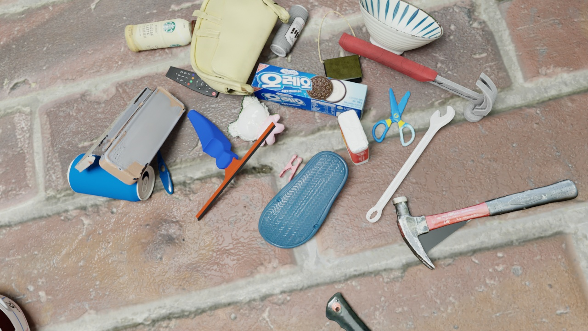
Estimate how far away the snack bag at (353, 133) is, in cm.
78.6
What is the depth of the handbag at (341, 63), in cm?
88.9
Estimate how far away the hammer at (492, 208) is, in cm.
77.3
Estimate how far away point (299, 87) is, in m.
0.817
